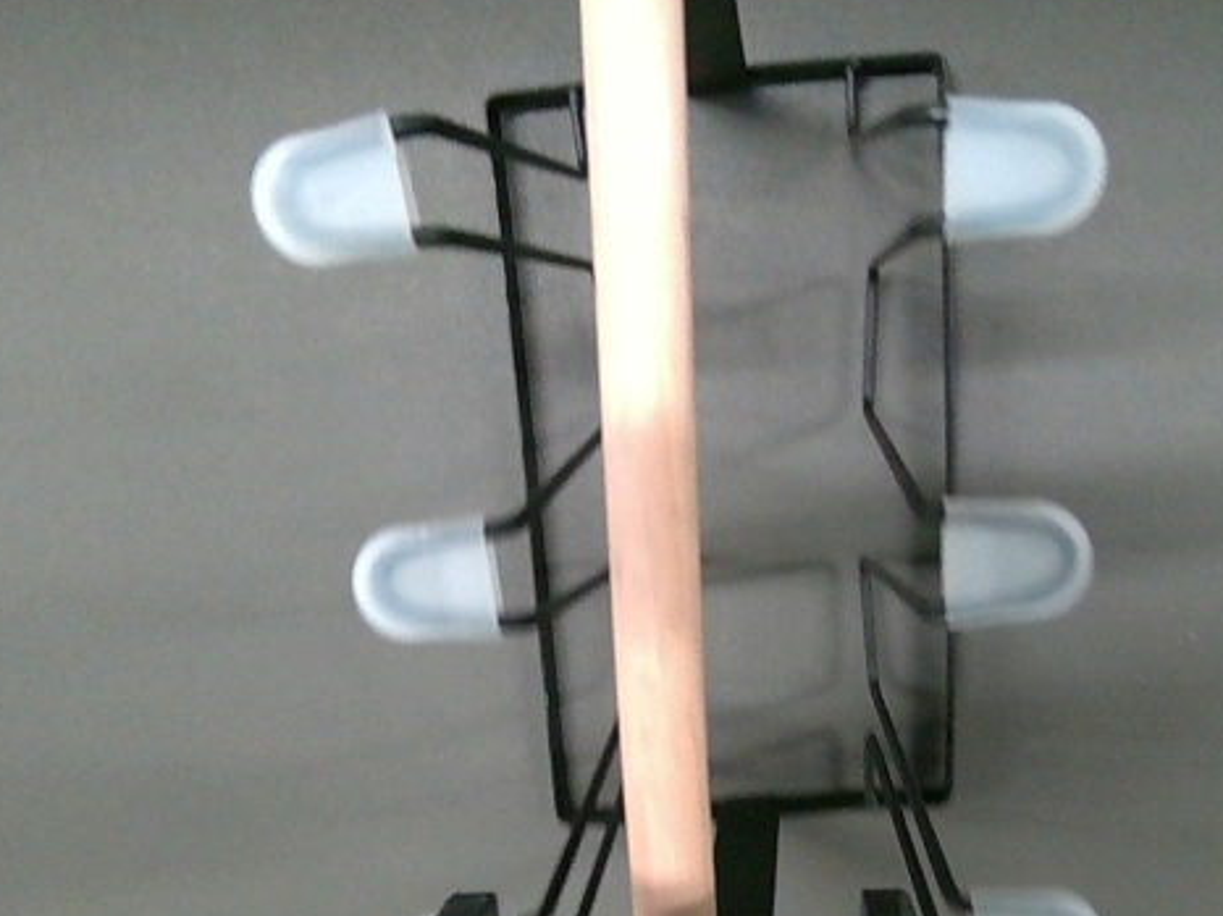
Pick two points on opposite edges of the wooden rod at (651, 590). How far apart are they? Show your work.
Actual size ~ 1.2 cm
Endpoints: (612, 592), (699, 588)
Size in the image = sqrt((699 - 612)**2 + (592 - 588)**2) = 87 px
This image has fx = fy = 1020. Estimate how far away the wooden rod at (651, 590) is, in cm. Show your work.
Depth = focal length * actual size / size in the image = 1020 * 1.2 / 87 = 14.1 cm
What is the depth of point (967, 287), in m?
0.306
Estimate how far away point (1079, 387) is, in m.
0.311
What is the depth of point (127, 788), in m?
0.357
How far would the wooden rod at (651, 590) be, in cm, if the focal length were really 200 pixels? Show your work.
Depth = focal length * actual size / size in the image = 200 * 1.2 / 87 = 2.8 cm
